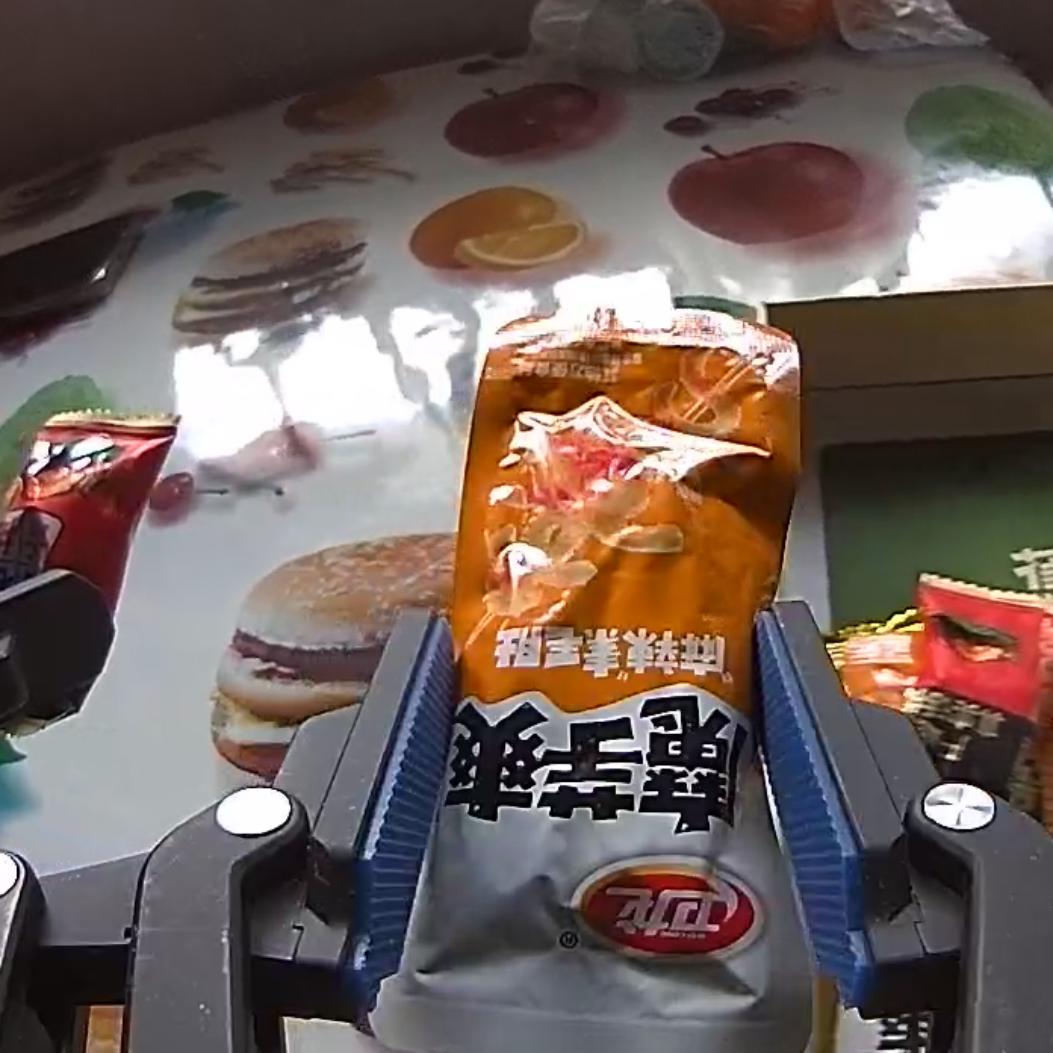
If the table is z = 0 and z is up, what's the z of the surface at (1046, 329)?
roughly 25 millimeters

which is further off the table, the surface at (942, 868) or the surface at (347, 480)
the surface at (942, 868)

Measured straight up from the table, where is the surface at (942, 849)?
roughly 120 millimeters

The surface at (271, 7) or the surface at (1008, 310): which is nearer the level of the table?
the surface at (1008, 310)

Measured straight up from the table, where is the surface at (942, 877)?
roughly 118 millimeters

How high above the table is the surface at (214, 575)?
roughly 0 millimeters

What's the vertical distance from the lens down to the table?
roughly 203 millimeters

